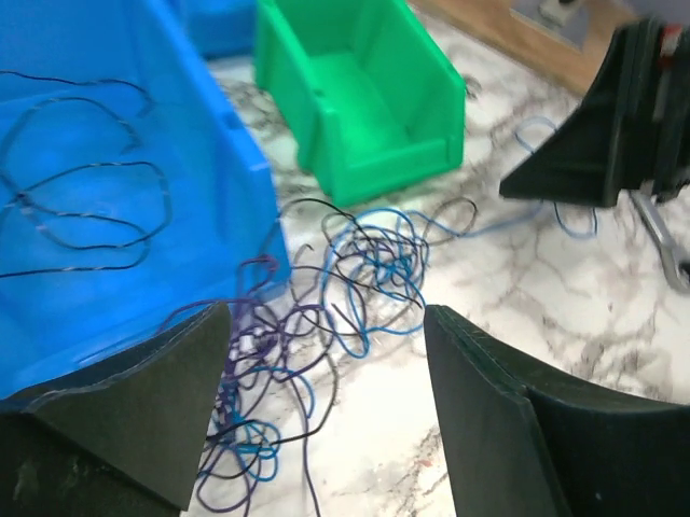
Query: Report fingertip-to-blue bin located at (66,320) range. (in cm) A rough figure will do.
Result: 19 centimetres, roughly.
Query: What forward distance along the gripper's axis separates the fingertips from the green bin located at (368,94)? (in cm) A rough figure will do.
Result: 29 centimetres along the approach axis.
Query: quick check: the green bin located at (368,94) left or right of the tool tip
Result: Right, I think.
